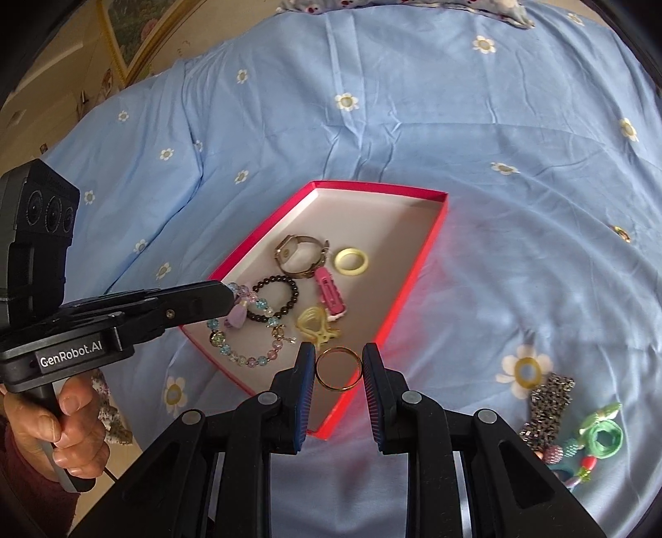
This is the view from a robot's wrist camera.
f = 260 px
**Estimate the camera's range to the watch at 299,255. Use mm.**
304 mm.

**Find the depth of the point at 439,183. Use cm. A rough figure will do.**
31 cm.

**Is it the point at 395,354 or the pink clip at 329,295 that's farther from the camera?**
The pink clip at 329,295.

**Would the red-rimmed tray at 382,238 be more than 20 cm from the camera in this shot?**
Yep.

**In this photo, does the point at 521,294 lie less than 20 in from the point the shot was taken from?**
Yep.

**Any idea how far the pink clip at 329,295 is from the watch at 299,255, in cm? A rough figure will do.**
9 cm.

